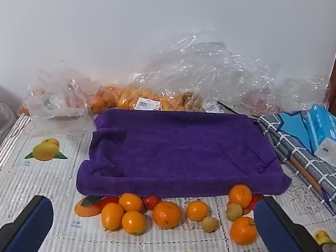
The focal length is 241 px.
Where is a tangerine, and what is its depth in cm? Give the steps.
Position in the image: (167, 214)
Edges: (152, 215), (181, 215)
Span in pixels = 181 - 152 = 29 px
True span ≈ 4.1 cm
Distance from the camera = focal length × true span / span in pixels = 241 × 4.1 / 29 = 34.1 cm
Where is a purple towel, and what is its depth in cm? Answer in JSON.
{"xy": [182, 155], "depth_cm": 46.6}
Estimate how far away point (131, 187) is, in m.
0.364
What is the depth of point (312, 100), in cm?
65.2
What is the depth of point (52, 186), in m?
0.377
